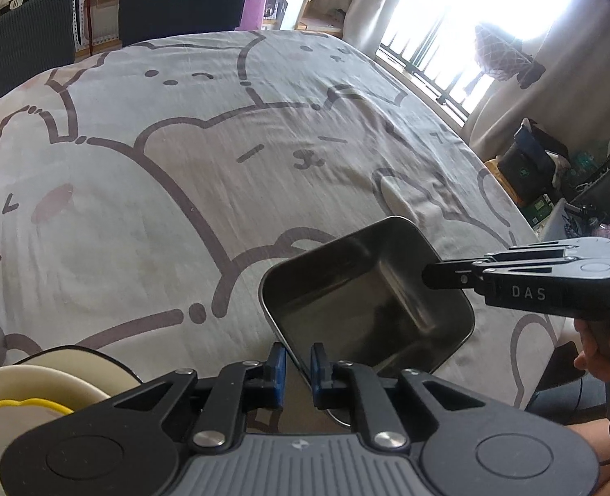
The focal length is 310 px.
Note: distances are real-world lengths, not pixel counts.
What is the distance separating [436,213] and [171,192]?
274 mm

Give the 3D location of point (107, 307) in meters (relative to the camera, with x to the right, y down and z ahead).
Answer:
(-0.141, 0.039, 0.182)

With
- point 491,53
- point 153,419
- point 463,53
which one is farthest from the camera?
point 463,53

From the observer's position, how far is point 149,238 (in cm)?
21.8

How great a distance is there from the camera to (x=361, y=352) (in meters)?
0.192

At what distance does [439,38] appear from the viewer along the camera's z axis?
195.4 centimetres

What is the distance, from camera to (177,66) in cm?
34.8

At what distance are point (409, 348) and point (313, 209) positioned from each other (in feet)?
0.484

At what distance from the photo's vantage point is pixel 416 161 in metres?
0.373

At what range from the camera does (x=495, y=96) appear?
162.3 centimetres

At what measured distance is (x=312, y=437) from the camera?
0.057 meters

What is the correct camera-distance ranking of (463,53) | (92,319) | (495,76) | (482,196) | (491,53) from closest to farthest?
1. (92,319)
2. (482,196)
3. (491,53)
4. (495,76)
5. (463,53)

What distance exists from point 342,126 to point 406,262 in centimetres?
22.3

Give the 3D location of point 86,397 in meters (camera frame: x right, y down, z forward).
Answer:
(-0.102, 0.067, 0.103)

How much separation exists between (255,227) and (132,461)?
0.216 m

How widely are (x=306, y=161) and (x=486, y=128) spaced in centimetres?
210.9

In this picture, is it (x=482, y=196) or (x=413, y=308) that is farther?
(x=482, y=196)

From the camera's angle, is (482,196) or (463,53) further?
(463,53)

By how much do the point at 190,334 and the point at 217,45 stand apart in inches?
17.75

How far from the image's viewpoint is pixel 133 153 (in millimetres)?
255

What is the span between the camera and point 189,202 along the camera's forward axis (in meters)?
0.245

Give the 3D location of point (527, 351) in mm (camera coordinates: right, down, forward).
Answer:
(266, 114, 277)
